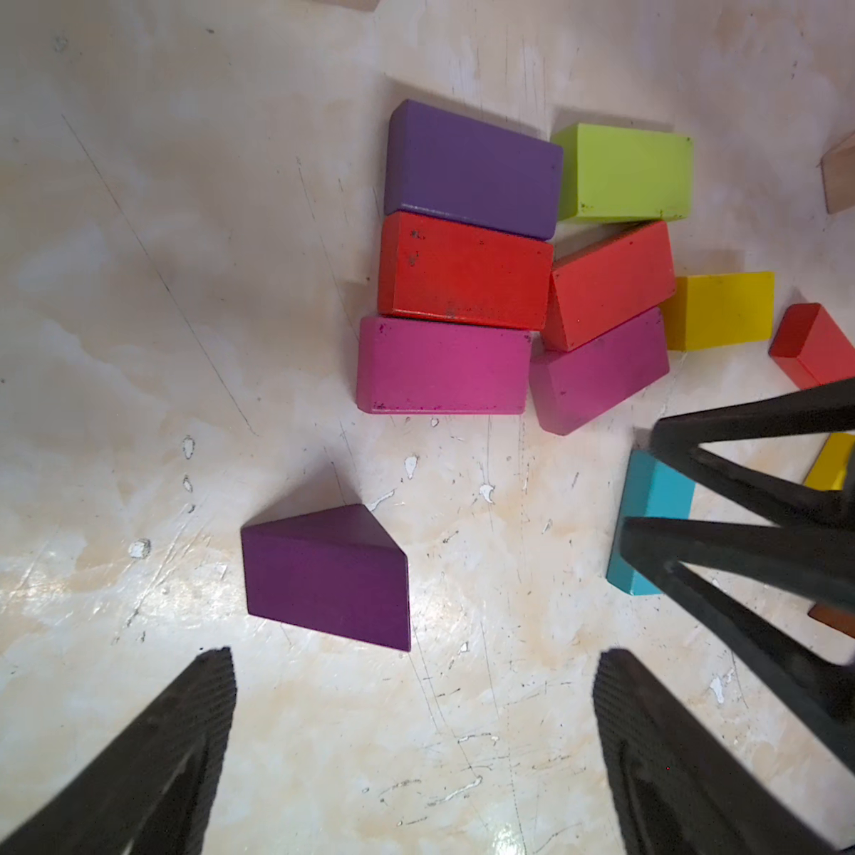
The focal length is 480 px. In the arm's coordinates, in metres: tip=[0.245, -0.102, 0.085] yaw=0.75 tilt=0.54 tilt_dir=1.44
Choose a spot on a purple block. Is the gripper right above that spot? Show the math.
Purple block: at (472, 173)
Going straight down, the gripper lands at: (336, 573)
Error right in the image ≈ 0.051 m
Error up in the image ≈ 0.114 m
Image right, in the arm's axes = (cos(yaw), sin(yaw)) = (cos(0.75), sin(0.75)) = (0.732, 0.682)
Image up, in the arm's axes = (-sin(yaw), cos(yaw)) = (-0.682, 0.732)
Move = error right × image right + error up × image up = 0.051 × (0.732, 0.682) + 0.114 × (-0.682, 0.732) = (-0.040, 0.118) m
Goal = tip + move = (0.245, -0.102) + (-0.040, 0.118) = (0.205, 0.016) m
Length of the move = √((-0.040)² + 0.118²) = 0.125 m
Lined up (within 0.02 m)? 0.125 ≥ 0.02, so no
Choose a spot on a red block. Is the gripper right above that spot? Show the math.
Red block: at (462, 274)
Going straight down, the gripper lands at: (336, 573)
Error right in the image ≈ 0.048 m
Error up in the image ≈ 0.084 m
Image right, in the arm's axes = (cos(yaw), sin(yaw)) = (cos(0.75), sin(0.75)) = (0.732, 0.682)
Image up, in the arm's axes = (-sin(yaw), cos(yaw)) = (-0.682, 0.732)
Move = error right × image right + error up × image up = 0.048 × (0.732, 0.682) + 0.084 × (-0.682, 0.732) = (-0.022, 0.094) m
Goal = tip + move = (0.245, -0.102) + (-0.022, 0.094) = (0.223, -0.008) m
Length of the move = √((-0.022)² + 0.094²) = 0.097 m
Lined up (within 0.02 m)? 0.097 ≥ 0.02, so no
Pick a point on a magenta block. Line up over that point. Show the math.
Magenta block: at (591, 378)
Going straight down, the gripper lands at: (336, 573)
Error right in the image ≈ 0.106 m
Error up in the image ≈ 0.050 m
Image right, in the arm's axes = (cos(yaw), sin(yaw)) = (cos(0.75), sin(0.75)) = (0.732, 0.682)
Image up, in the arm's axes = (-sin(yaw), cos(yaw)) = (-0.682, 0.732)
Move = error right × image right + error up × image up = 0.106 × (0.732, 0.682) + 0.050 × (-0.682, 0.732) = (0.043, 0.109) m
Goal = tip + move = (0.245, -0.102) + (0.043, 0.109) = (0.288, 0.007) m
Length of the move = √(0.043² + 0.109²) = 0.117 m
Lined up before the move (within 0.02 m)? 0.117 ≥ 0.02, so no
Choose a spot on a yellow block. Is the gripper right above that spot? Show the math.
Yellow block: at (719, 310)
Going straight down, the gripper lands at: (336, 573)
Error right in the image ≈ 0.179 m
Error up in the image ≈ 0.075 m
Image right, in the arm's axes = (cos(yaw), sin(yaw)) = (cos(0.75), sin(0.75)) = (0.732, 0.682)
Image up, in the arm's axes = (-sin(yaw), cos(yaw)) = (-0.682, 0.732)
Move = error right × image right + error up × image up = 0.179 × (0.732, 0.682) + 0.075 × (-0.682, 0.732) = (0.080, 0.177) m
Goal = tip + move = (0.245, -0.102) + (0.080, 0.177) = (0.325, 0.075) m
Length of the move = √(0.080² + 0.177²) = 0.194 m
Lined up (within 0.02 m)? 0.194 ≥ 0.02, so no
